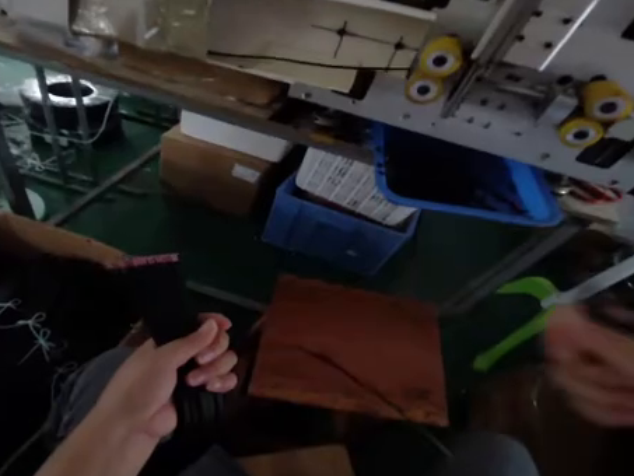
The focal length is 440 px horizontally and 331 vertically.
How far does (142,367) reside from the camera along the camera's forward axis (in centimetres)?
32.2

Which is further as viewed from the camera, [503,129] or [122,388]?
[503,129]

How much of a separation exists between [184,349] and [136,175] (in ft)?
4.465

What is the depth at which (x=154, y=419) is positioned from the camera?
0.317 metres

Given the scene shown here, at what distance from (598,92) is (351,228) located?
90.3 centimetres

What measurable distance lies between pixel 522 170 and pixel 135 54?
57.4 centimetres

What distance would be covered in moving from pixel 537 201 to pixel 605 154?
98mm

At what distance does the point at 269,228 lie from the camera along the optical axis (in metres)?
1.350

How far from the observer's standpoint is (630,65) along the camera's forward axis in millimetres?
413

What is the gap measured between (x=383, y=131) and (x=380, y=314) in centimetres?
35.2

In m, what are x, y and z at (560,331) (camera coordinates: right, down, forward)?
(0.130, 0.065, 0.240)

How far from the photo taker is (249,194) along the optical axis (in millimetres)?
1325

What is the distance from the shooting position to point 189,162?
1260 mm

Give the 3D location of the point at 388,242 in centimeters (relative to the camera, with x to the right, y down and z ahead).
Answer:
(21.1, 1.5, 130.6)

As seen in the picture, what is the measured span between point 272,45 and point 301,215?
871mm

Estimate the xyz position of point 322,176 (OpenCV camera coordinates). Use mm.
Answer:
(13, -215, 1134)

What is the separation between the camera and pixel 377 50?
0.446 metres

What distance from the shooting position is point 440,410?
0.601 metres

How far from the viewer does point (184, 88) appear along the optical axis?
0.590 m
